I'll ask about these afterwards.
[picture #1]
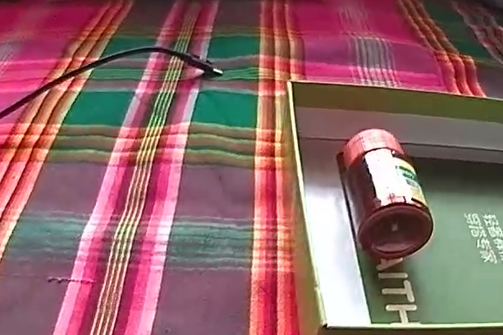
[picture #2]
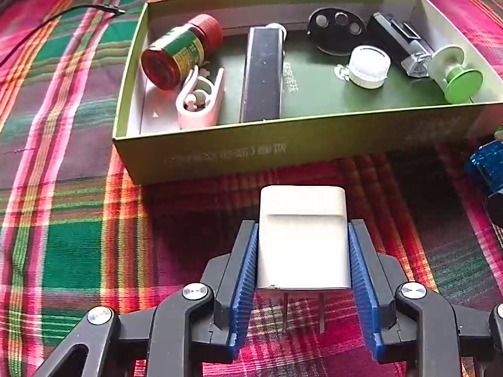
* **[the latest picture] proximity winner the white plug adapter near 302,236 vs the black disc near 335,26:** the white plug adapter
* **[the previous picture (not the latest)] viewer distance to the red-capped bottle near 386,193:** 19.7 centimetres
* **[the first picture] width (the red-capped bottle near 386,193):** 3.0 centimetres
